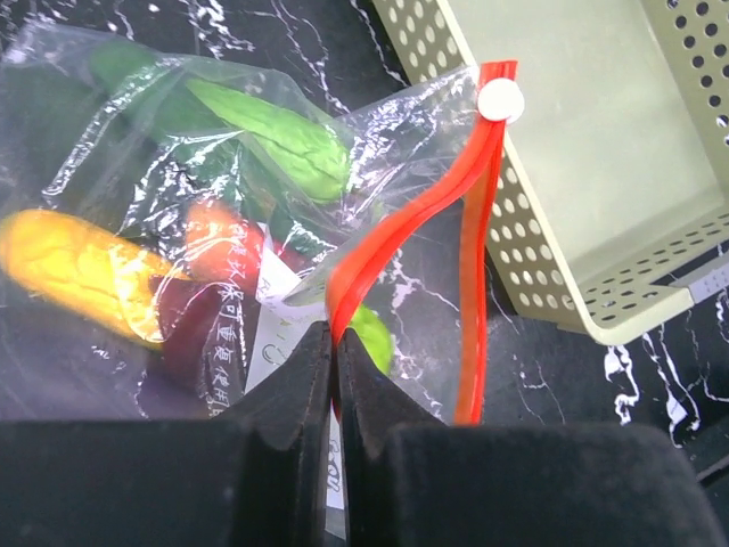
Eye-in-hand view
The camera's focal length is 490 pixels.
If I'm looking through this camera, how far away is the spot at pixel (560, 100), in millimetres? 349 mm
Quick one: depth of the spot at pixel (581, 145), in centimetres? 35.2 cm
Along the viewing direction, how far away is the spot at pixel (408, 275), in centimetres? 31.9 cm
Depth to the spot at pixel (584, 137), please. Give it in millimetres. 352 mm
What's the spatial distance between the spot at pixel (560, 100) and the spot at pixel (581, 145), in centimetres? 3.4 cm
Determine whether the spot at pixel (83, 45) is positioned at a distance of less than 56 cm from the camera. yes
